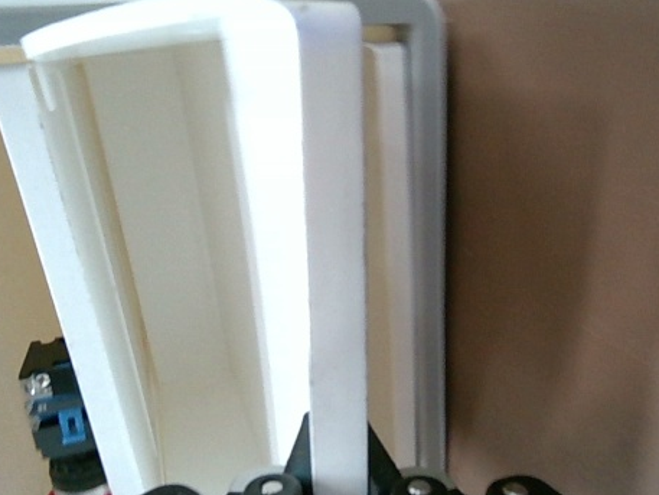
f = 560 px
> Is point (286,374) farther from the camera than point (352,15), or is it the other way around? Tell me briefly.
Looks like point (286,374).
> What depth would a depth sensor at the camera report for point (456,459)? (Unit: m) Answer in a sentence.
It's roughly 0.292 metres from the lens.
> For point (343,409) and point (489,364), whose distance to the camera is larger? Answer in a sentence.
The farther one is point (489,364).
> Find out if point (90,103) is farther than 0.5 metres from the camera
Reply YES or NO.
NO
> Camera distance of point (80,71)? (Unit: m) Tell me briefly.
Estimated at 0.240 metres.
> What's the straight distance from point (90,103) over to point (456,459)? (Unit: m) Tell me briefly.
Straight line: 0.252 metres.
